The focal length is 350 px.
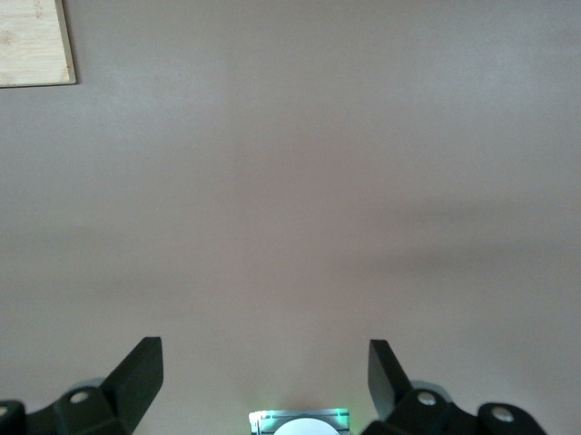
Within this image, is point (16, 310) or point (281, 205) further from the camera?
point (16, 310)

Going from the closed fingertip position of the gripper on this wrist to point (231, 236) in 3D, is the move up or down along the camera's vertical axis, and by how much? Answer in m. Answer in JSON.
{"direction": "up", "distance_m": 0.031}

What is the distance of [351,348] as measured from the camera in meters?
0.64

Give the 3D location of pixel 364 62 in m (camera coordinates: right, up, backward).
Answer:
(0.107, 0.233, -0.522)

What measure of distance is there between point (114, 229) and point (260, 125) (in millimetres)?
302

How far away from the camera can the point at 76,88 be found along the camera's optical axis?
1.748ft

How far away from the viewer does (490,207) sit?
574 millimetres

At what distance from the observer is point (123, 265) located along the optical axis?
0.60 metres

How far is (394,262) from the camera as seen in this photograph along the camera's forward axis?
1.965ft

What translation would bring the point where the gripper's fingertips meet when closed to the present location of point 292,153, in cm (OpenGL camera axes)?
(1.1, 16.3, -39.2)

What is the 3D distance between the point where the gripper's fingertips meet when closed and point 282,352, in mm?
515

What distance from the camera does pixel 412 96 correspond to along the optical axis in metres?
0.53

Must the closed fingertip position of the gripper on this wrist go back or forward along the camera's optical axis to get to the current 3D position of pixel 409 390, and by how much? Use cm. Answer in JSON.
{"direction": "back", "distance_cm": 5.1}

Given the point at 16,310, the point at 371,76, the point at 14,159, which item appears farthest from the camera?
the point at 16,310

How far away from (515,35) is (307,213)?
405mm

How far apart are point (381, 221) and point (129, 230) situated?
42.2 centimetres

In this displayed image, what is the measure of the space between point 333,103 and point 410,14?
0.17 meters

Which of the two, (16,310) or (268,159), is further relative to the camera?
(16,310)

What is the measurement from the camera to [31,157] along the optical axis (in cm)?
55.9

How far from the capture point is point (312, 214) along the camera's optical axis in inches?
22.80

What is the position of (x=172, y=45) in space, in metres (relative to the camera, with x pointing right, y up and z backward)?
(-0.178, 0.258, -0.518)

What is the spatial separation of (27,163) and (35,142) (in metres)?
0.04

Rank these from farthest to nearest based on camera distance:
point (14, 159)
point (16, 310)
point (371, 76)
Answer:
point (16, 310), point (14, 159), point (371, 76)

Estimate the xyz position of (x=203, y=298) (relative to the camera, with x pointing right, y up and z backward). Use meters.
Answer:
(-0.157, -0.141, -0.618)

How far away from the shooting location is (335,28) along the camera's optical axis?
0.51 meters

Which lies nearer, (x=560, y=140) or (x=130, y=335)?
(x=560, y=140)

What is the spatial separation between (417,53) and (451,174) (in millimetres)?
194
